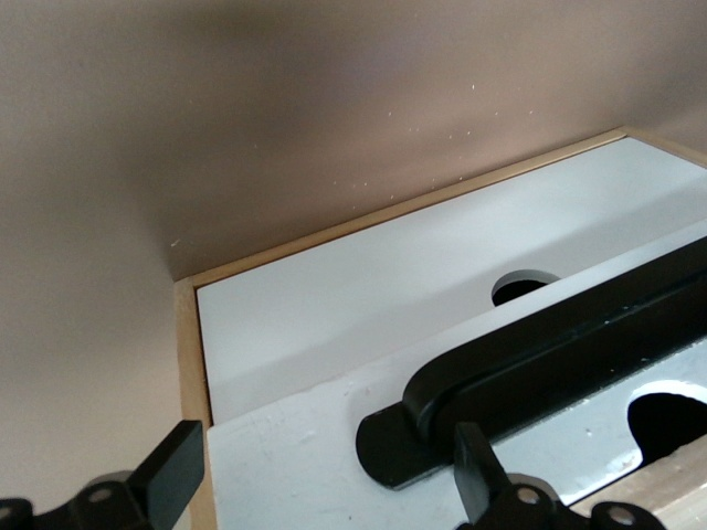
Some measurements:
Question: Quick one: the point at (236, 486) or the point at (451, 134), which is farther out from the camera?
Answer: the point at (451, 134)

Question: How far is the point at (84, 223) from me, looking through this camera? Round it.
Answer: 22 centimetres

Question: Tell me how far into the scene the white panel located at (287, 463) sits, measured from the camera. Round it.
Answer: 18 centimetres

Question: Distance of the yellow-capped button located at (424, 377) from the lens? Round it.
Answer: no yellow-capped button visible

